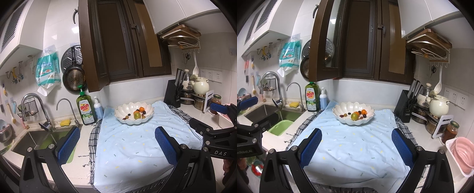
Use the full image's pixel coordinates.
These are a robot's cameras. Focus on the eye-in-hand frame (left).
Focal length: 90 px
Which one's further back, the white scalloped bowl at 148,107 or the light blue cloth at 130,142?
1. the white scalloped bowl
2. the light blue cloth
1
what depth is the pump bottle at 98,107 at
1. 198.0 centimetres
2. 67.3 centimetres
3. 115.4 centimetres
2
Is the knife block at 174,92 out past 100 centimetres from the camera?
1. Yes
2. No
2
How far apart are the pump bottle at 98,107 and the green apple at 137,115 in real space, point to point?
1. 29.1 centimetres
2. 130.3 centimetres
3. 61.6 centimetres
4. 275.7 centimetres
1
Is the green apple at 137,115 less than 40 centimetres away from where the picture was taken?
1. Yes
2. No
2
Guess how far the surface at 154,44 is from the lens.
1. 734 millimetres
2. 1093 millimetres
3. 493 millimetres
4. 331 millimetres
1
